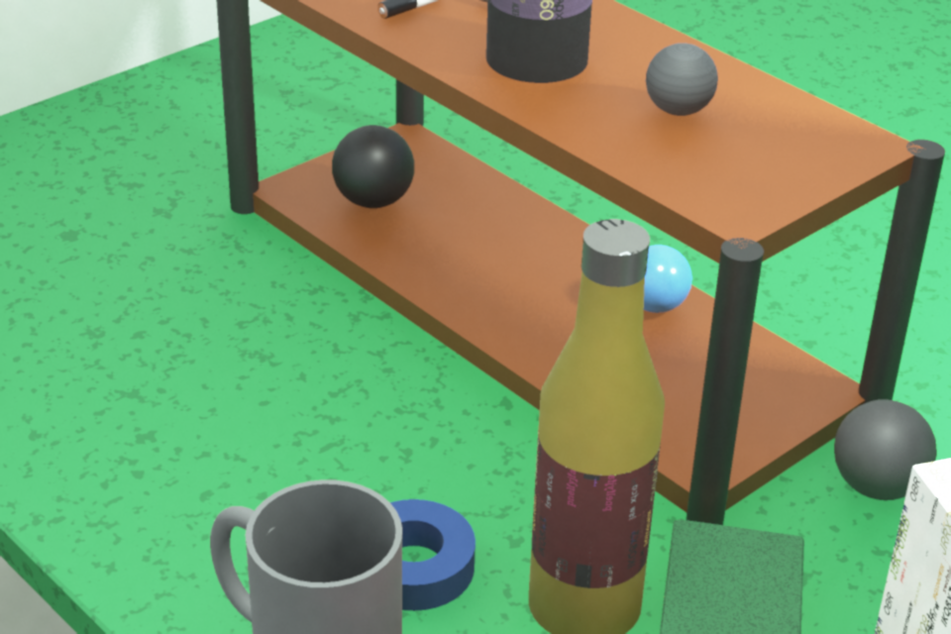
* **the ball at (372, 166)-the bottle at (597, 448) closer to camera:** The bottle.
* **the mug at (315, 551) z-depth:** 853 millimetres.
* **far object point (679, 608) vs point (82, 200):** Point (82, 200).
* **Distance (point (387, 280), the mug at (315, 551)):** 307 millimetres.
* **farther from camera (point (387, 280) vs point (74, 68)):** Point (74, 68).
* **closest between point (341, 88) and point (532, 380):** Point (532, 380).
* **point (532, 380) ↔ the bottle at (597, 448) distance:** 231 millimetres.
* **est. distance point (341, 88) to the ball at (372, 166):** 225 millimetres.
